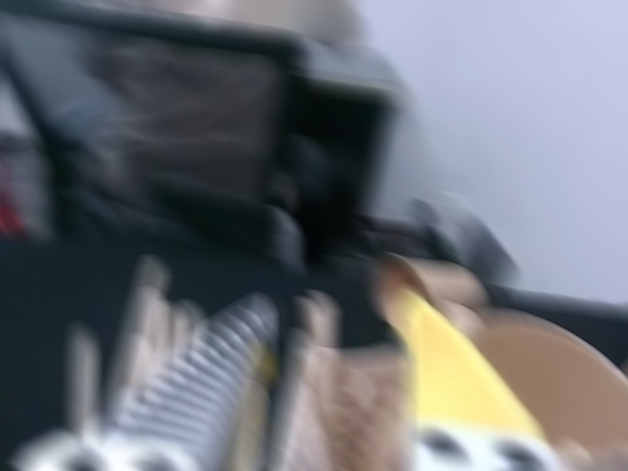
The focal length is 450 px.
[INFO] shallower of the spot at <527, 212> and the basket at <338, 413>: basket at <338, 413>
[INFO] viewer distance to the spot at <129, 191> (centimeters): 77.2
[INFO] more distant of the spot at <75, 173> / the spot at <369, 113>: spot at <369, 113>
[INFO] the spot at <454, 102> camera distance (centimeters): 150.0
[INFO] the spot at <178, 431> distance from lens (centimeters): 8.0
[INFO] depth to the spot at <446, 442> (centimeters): 7.5
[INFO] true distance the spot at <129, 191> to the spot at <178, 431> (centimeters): 75.3
